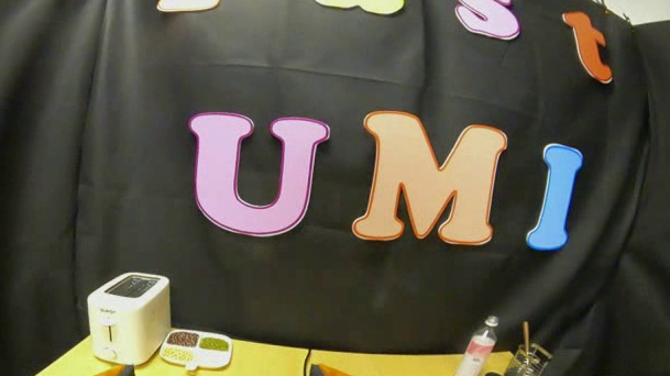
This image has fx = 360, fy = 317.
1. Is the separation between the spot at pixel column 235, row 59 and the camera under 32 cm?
no
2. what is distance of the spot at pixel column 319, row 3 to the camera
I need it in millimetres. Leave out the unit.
751
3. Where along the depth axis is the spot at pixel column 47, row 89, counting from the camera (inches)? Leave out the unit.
23.3
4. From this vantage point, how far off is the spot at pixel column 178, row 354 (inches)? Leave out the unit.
24.1
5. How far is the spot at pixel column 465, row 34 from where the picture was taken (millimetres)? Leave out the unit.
766
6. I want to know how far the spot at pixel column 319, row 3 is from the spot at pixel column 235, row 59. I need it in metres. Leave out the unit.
0.264
